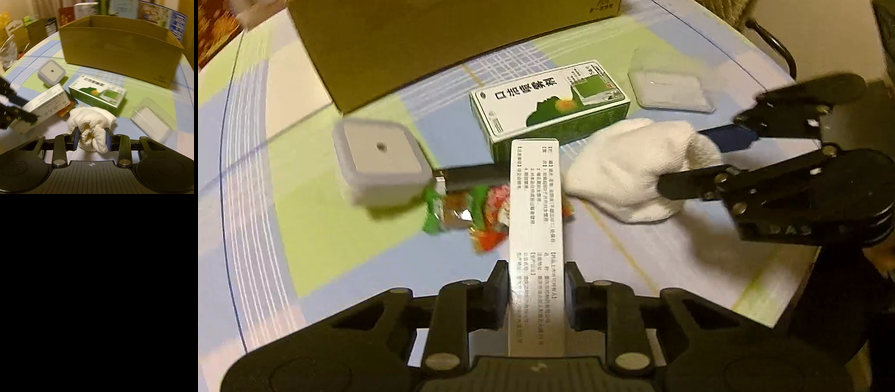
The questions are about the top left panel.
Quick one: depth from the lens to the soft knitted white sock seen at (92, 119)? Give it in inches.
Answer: Approximately 5.3 in.
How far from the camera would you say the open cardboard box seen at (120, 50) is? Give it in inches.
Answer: Somewhere near 10.0 in.
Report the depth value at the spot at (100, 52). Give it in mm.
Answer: Close to 281 mm.
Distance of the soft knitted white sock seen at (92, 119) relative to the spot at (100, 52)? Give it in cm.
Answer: My estimate is 20.7 cm.
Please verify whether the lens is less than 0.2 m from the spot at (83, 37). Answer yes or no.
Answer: no
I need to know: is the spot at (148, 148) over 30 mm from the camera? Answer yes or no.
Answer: yes
